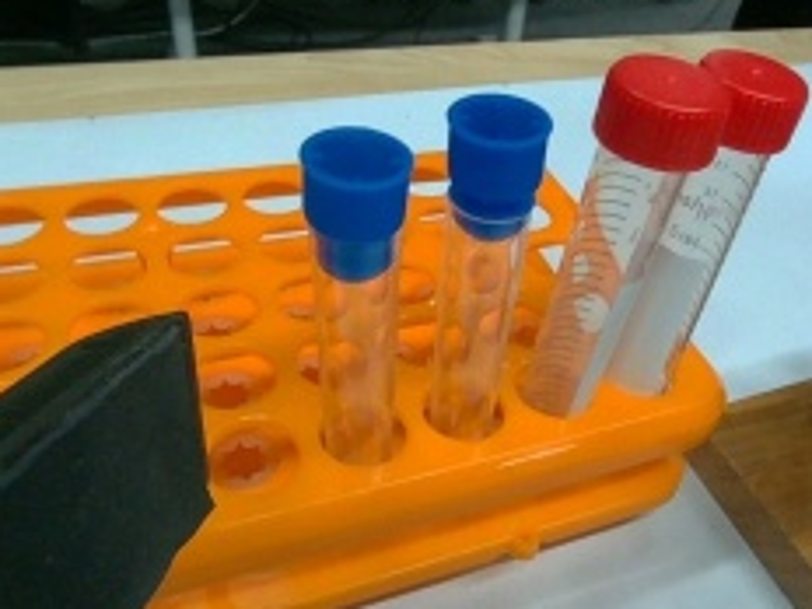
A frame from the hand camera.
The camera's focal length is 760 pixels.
> Is the red cap near (663, 99) narrow enough for the robot's fingers, which open to 40 millimetres?
Yes
> Which way must the red cap near (663, 99) move to reach the blue-capped tube near (355, 159), left or right?
Left
